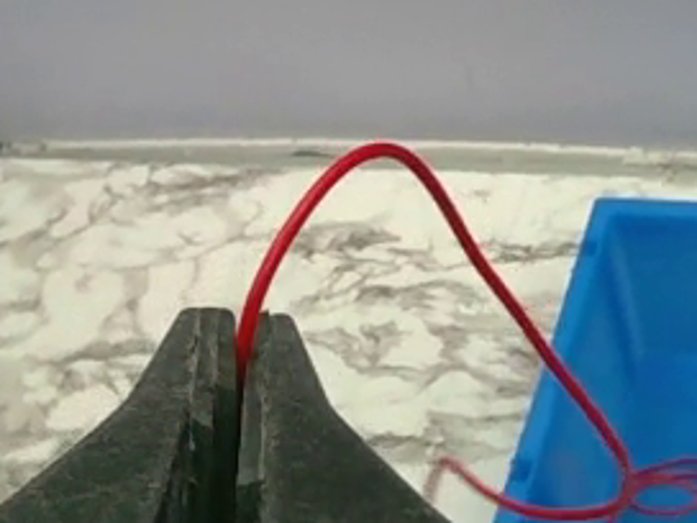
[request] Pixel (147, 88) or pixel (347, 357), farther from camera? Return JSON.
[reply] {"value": "pixel (147, 88)"}
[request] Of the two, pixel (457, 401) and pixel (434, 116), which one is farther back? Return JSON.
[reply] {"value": "pixel (434, 116)"}
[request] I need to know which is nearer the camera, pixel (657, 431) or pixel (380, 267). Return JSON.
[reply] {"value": "pixel (657, 431)"}
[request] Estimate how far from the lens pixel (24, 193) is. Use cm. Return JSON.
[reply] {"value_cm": 97.3}
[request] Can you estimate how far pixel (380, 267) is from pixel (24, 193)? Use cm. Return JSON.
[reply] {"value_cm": 37.4}
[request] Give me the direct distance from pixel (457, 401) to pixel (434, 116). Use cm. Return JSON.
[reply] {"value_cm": 25.2}
